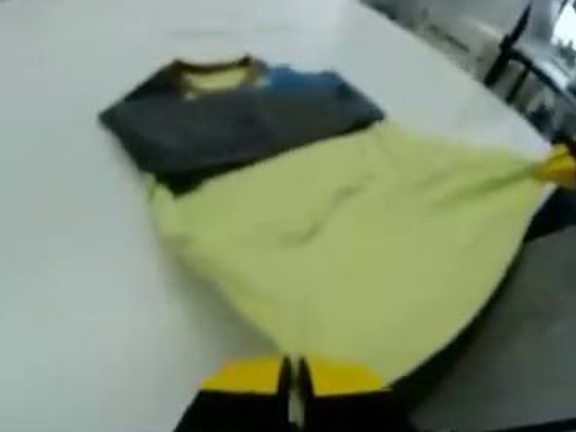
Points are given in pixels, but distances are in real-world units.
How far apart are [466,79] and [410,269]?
2.368ft

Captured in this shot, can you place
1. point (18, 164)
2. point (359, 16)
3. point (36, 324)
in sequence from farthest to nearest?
1. point (359, 16)
2. point (18, 164)
3. point (36, 324)

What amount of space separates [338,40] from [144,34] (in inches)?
15.62

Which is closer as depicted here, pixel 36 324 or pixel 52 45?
pixel 36 324

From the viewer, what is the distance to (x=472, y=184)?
0.324m

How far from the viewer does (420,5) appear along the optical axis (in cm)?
284.4

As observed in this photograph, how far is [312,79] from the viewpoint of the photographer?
1.537ft

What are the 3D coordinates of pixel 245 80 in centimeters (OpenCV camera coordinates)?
(-5.6, -17.9, 42.5)

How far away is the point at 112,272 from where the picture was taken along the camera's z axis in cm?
23.3

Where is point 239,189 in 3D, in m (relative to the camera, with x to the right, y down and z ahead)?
(-0.043, -0.023, 0.298)

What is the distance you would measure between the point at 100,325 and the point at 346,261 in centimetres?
19.2

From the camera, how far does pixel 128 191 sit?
0.285 metres

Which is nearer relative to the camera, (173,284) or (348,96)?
(173,284)

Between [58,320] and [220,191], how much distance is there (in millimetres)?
174

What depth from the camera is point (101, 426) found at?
0.529 ft

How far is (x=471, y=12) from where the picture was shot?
142.48 inches

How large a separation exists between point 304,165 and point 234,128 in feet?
0.278

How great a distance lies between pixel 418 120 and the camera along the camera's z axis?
503 mm

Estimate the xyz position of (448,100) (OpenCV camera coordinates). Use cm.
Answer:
(32.3, -23.3, 60.3)

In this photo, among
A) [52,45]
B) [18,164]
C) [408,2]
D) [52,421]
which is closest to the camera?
[52,421]

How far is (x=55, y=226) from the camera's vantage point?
24.1 centimetres

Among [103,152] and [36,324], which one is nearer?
[36,324]

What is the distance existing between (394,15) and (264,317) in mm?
3809
